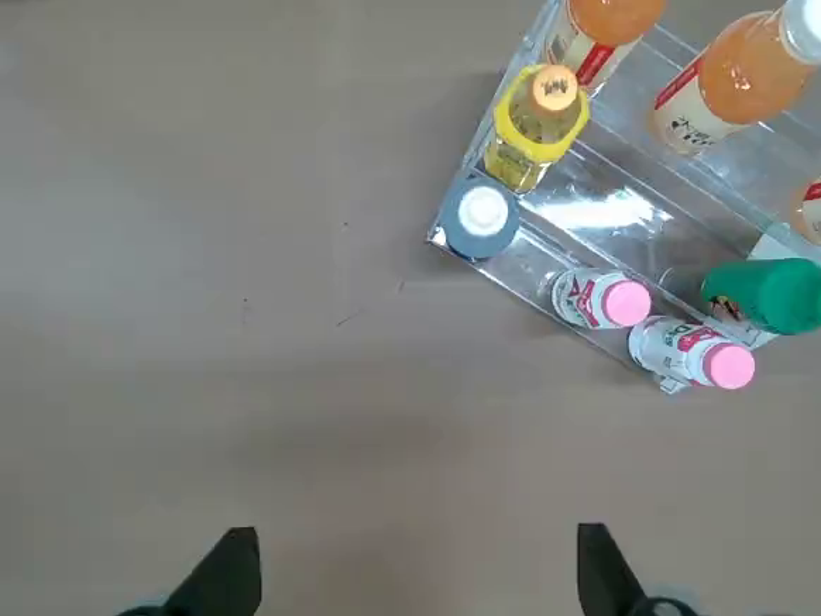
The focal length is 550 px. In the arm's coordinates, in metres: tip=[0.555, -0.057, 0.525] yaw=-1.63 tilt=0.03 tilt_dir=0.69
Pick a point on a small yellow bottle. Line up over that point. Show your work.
Small yellow bottle: at (536, 123)
Spot straight below the gripper: (455, 341)
Error right in the picture ≈ 0.062 m
Error up in the picture ≈ 0.177 m
Picture right, in the arm's axes = (cos(yaw), sin(yaw)) = (cos(-1.63), sin(-1.63)) = (-0.059, -0.998)
Picture up, in the arm's axes = (-sin(yaw), cos(yaw)) = (0.998, -0.059)
Move = error right · picture right + error up · picture up = 0.062 · (-0.059, -0.998) + 0.177 · (0.998, -0.059) = (0.173, -0.072) m
New position = tip + move = (0.555, -0.057) + (0.173, -0.072) = (0.728, -0.129) m
Length of the move = √(0.173² + (-0.072)²) = 0.187 m
Lined up already (within 0.02 m)? 0.187 ≥ 0.02, so no
